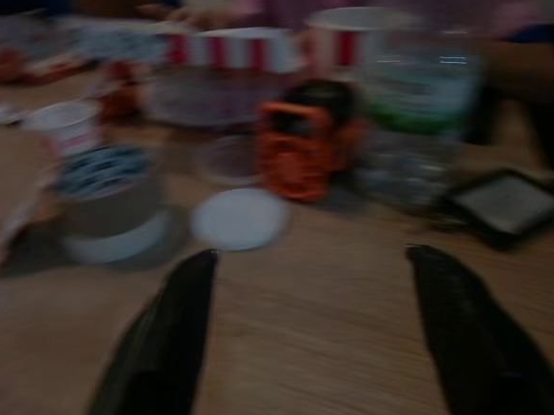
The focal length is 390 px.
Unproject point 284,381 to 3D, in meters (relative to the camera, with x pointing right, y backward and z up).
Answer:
(0.004, -0.203, -0.091)

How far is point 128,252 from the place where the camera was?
0.28 m

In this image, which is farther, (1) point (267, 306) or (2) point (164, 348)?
(1) point (267, 306)

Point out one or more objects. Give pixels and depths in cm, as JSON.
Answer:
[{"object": "dark phone", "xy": [505, 203], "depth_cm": 30.7}]

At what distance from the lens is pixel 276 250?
0.927ft

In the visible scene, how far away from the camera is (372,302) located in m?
0.24

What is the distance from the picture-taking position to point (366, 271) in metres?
0.26

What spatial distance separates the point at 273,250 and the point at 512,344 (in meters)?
0.22

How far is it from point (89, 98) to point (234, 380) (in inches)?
15.06

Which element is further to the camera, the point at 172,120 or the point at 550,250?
the point at 172,120

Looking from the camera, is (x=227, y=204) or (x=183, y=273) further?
(x=227, y=204)

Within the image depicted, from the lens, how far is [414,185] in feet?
1.01

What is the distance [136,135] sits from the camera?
43.7 cm

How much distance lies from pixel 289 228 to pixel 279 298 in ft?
0.23

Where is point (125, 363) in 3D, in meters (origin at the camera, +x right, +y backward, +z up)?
(-0.027, -0.068, -0.027)

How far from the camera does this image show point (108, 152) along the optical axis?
0.30 metres

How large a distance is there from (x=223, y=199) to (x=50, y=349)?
0.527ft

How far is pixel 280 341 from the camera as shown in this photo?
0.22 metres
